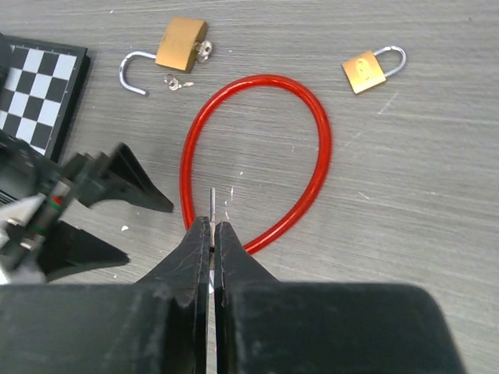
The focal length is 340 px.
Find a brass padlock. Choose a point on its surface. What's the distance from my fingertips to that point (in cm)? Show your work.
Where the fingertips would meet: at (213, 225), depth ≈ 14.9 cm
Brass padlock: at (365, 75), depth ≈ 33.8 cm
Forward = object depth − fingertip depth = 33.8 − 14.9 = 18.9 cm
Right of the fingertips ≈ 14.8 cm
Down from the fingertips ≈ -12.8 cm
Distance = √(forward² + right² + down²) = √(18.9² + 14.8² + (-12.8)²) = 27.2 cm
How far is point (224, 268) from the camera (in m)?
0.090
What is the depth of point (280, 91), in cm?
38.3
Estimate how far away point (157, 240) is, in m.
0.419
